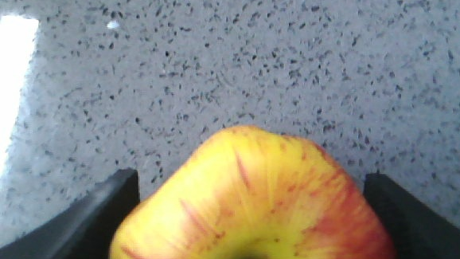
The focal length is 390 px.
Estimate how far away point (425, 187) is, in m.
0.161
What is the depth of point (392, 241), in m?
0.092
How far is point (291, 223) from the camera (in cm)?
8.6
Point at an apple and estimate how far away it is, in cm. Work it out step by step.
Pixel: (260, 222)
Endpoints: (128, 215), (376, 215)
Size in the image = 376 - 128 = 248 px
True size ≈ 5.6 cm
Depth = focal length × true size / size in the image = 390 × 5.6 / 248 = 8.8 cm
